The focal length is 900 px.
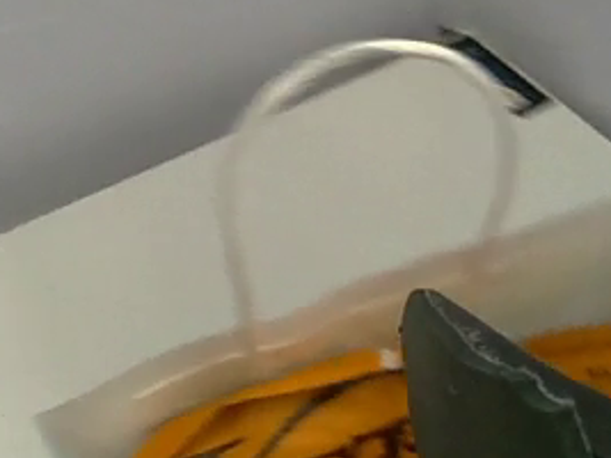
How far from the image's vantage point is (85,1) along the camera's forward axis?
63.2 cm

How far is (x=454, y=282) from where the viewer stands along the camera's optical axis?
0.267 meters

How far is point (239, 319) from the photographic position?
59.4cm

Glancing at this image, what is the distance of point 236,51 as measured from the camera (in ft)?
2.418

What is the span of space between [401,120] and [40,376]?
1.101 ft

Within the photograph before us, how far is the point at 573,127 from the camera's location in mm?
685

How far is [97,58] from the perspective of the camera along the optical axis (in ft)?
2.189

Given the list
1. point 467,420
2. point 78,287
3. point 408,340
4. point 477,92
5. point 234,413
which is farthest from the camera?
point 477,92

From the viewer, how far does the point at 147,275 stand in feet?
2.062

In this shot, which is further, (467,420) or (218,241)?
(218,241)

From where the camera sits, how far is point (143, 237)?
2.147 ft

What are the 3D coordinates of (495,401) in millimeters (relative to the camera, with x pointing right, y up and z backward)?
(21, -19, -104)

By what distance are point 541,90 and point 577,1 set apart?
0.293 ft

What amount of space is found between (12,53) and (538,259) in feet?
1.549

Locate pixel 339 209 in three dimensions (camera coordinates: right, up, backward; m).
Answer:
(0.024, 0.014, -0.653)

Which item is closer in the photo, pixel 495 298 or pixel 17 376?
pixel 495 298

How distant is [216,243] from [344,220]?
0.093 m

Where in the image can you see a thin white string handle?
[413,51]
